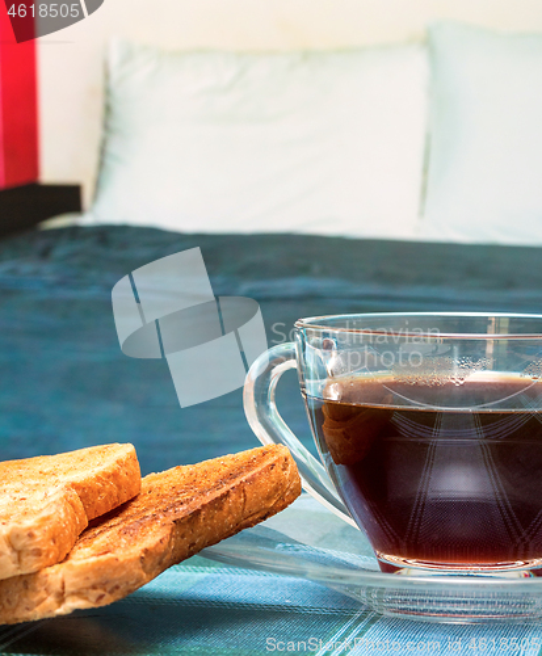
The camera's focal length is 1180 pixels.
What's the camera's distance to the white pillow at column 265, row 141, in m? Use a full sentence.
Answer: Seen from the camera, the white pillow at column 265, row 141 lies at a depth of 2.46 m.
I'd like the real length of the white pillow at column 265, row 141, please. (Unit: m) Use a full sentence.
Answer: At its longest, the white pillow at column 265, row 141 measures roughly 0.66 m.
